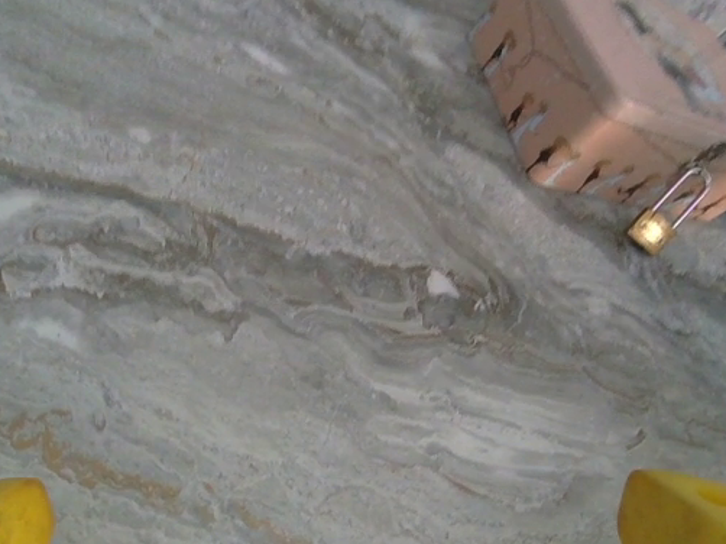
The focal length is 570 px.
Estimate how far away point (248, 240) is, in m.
0.279
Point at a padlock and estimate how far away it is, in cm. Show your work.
Location: (652, 230)
Opposite edges: (640, 244), (706, 169)
Size in the image = √((706 - 640)² + (244 - 169)²) = 100 px
Actual size ≈ 7.8 cm
Distance from the camera = focal length × actual size / size in the image = 570 × 7.8 / 100 = 44.5 cm
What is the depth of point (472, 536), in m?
0.252
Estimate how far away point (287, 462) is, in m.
0.232
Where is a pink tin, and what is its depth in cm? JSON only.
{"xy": [613, 88], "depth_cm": 36.2}
